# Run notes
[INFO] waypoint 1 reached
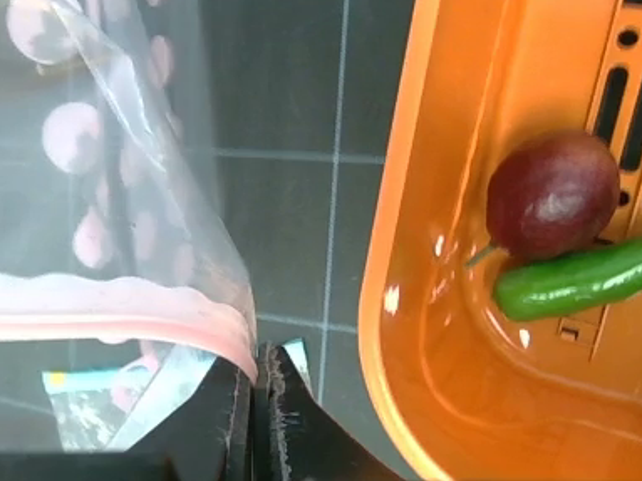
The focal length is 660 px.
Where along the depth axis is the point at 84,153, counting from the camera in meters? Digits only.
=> 0.479
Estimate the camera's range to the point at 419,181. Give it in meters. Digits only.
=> 0.253
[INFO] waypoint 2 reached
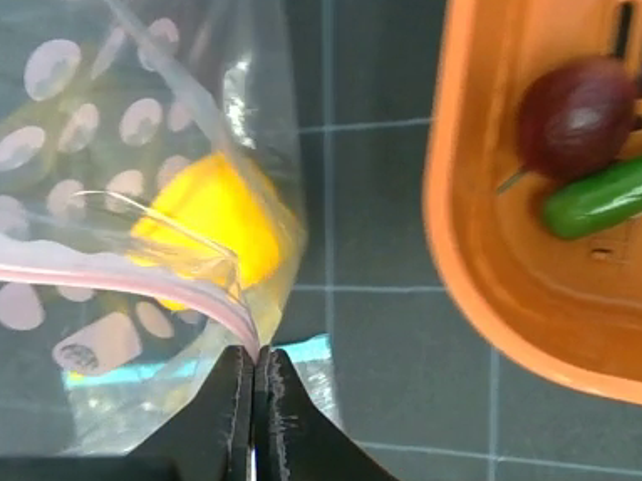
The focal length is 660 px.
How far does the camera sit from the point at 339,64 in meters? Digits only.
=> 0.440
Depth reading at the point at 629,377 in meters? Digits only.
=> 0.245
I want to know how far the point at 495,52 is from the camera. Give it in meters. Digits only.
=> 0.328
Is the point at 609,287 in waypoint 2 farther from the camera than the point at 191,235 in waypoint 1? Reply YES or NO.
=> NO
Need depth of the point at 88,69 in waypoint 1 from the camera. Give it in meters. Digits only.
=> 0.468
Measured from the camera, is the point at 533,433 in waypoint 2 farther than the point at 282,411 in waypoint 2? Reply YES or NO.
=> YES
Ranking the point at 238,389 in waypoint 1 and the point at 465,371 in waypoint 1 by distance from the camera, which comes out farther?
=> point at 465,371 in waypoint 1
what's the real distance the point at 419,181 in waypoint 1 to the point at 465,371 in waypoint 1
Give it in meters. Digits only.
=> 0.112
